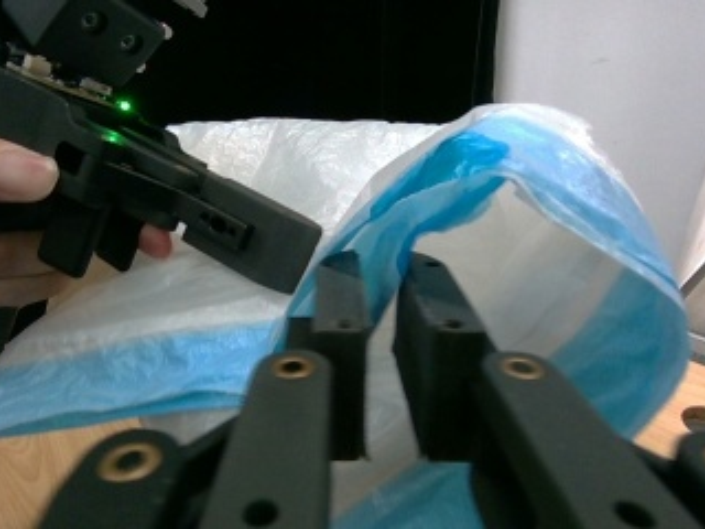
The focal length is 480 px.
Check which of pixel (602, 98) and pixel (128, 241) is farther from the camera.
Answer: pixel (602, 98)
How much distance separates the camera from pixel (406, 102)? Roughly is fine.
Answer: around 157 cm
Which one is deeper in the image, pixel (448, 415) or pixel (587, 106)?
Answer: pixel (587, 106)
Depth of pixel (664, 148) from the viewer? Roughly is fine.
Answer: around 154 cm
